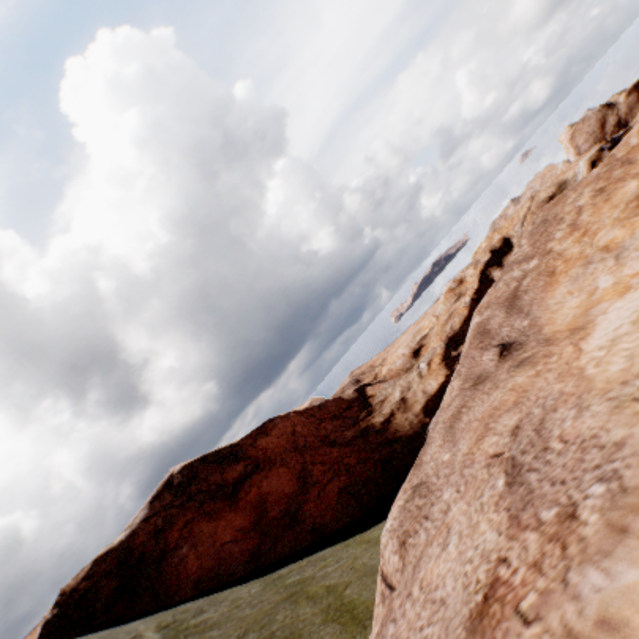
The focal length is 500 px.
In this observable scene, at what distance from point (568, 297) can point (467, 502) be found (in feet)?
33.3

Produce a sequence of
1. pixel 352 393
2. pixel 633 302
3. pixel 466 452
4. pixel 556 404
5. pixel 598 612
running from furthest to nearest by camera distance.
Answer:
pixel 352 393, pixel 466 452, pixel 633 302, pixel 556 404, pixel 598 612

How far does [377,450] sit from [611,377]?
20.7 m

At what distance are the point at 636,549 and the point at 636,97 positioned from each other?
63389 mm

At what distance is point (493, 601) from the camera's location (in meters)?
5.81

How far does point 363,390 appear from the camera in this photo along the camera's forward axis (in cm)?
3998

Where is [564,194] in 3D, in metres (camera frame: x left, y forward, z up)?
(-12.93, 26.18, 6.44)

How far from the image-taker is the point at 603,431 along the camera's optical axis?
730 cm

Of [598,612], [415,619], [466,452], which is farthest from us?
[466,452]

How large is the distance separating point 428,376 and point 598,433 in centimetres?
2654

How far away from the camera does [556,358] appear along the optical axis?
11.6 meters

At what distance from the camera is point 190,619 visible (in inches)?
659

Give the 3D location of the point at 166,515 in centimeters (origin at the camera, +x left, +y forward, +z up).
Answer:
(752, 2508, -984)

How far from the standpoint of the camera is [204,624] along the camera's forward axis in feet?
52.2

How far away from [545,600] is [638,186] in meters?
19.5

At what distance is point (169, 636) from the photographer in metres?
15.6

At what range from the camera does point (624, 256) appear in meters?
15.7

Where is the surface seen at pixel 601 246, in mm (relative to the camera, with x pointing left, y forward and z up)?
(-10161, 17552, 2545)

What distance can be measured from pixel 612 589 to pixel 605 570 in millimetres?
283

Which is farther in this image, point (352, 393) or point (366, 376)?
point (366, 376)

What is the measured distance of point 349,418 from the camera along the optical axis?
3463cm

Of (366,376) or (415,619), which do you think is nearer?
(415,619)

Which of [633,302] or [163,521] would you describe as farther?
[163,521]
